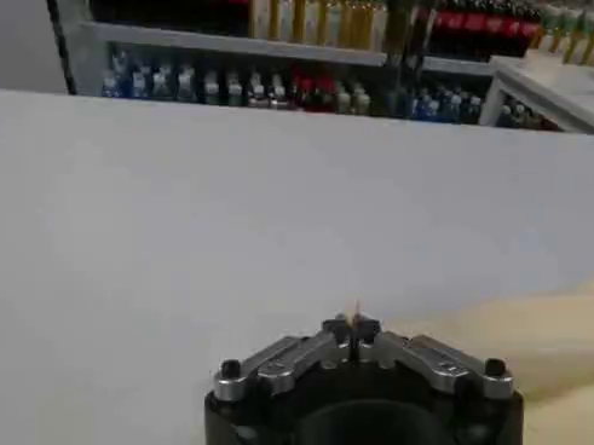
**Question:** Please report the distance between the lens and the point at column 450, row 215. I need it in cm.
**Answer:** roughly 40.2 cm

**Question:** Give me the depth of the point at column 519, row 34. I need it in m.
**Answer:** roughly 1.304 m

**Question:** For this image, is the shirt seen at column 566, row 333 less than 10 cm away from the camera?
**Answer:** no

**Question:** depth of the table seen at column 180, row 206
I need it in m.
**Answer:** roughly 0.367 m

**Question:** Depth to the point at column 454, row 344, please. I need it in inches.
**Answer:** roughly 10.4 in

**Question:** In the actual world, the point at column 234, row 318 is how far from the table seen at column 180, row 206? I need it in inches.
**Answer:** roughly 5.6 in

